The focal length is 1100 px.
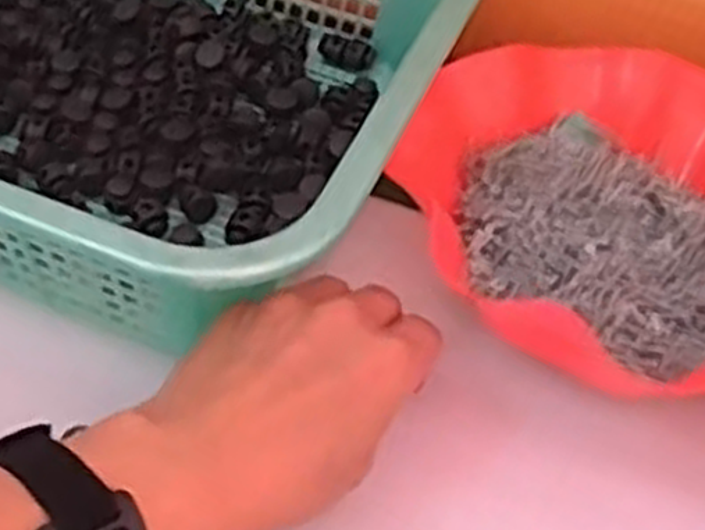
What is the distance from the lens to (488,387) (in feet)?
1.56

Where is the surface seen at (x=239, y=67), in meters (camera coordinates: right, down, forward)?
(-0.061, -0.107, 0.595)

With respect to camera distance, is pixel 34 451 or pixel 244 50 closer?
pixel 34 451

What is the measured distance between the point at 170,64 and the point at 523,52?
0.19 m

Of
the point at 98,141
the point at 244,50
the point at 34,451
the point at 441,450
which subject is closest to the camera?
the point at 34,451

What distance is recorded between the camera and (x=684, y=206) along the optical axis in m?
0.54

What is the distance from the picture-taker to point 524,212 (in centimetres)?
52.1

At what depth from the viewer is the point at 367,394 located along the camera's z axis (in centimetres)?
39.8

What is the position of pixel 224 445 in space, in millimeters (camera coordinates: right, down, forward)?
(-44, 62, 376)

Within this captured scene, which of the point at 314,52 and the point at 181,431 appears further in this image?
the point at 314,52

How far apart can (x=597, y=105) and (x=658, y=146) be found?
38 millimetres

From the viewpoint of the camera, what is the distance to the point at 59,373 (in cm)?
48.0

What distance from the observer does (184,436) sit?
0.38 metres

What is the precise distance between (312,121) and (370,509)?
219 mm

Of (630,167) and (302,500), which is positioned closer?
(302,500)

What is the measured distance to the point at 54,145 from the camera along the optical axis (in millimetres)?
542

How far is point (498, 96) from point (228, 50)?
0.15m

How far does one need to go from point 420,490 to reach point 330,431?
7.3cm

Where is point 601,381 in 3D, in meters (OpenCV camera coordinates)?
(0.095, 0.045, 0.439)

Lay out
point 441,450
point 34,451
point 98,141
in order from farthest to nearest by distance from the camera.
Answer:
point 98,141 > point 441,450 > point 34,451

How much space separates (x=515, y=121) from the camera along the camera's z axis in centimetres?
56.8

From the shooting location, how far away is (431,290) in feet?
1.66

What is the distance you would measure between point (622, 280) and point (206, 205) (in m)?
0.19
